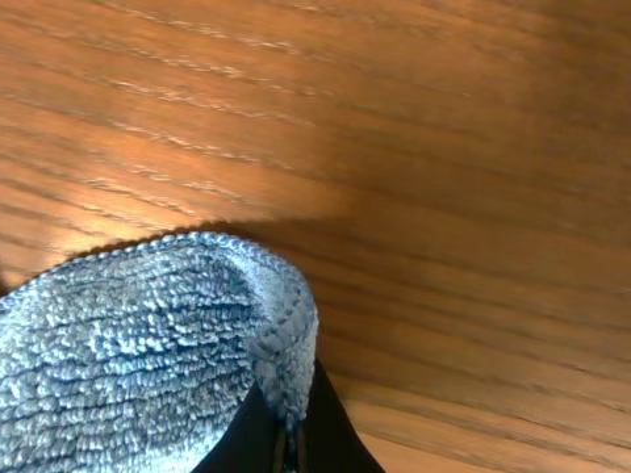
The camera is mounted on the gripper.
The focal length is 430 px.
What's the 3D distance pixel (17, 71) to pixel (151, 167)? approximately 3.5 cm
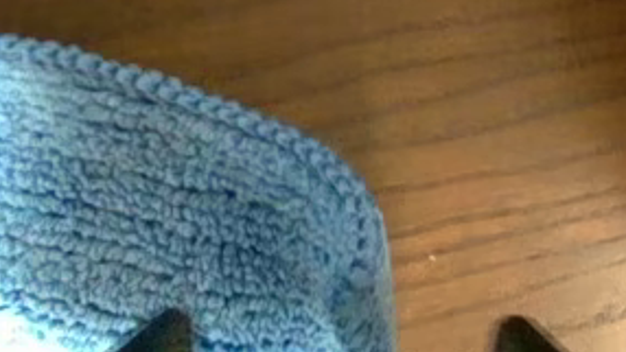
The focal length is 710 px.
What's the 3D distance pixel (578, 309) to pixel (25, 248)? approximately 11.6 cm
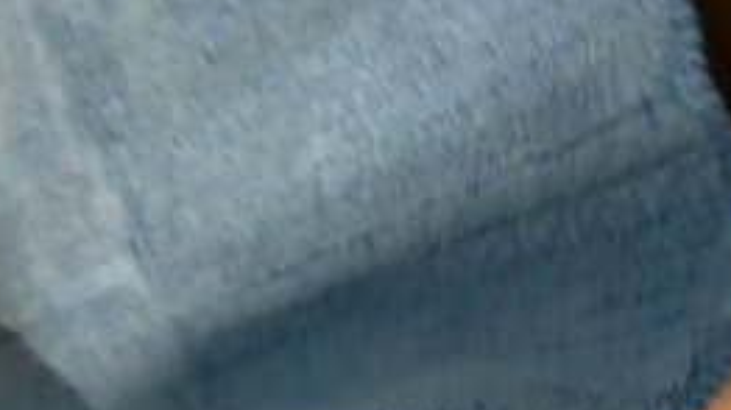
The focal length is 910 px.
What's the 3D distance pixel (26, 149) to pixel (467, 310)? approximately 13.9 cm
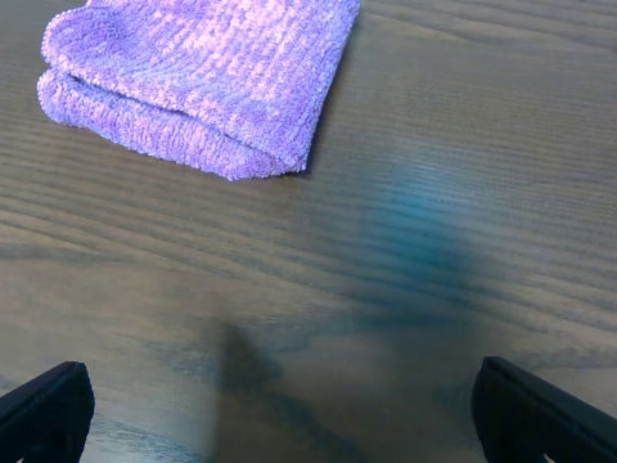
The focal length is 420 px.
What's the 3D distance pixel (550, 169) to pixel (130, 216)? approximately 21.5 cm
